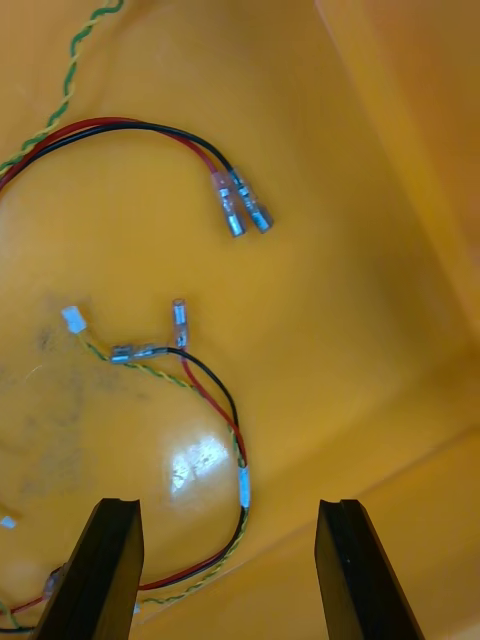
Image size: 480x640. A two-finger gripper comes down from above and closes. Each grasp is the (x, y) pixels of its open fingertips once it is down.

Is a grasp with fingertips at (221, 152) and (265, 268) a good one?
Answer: No

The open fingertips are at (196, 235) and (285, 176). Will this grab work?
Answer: Yes

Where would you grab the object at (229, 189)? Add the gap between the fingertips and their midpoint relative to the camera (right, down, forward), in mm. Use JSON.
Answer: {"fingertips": [[203, 232], [276, 179]], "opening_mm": 29, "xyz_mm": [3, -37, 130]}

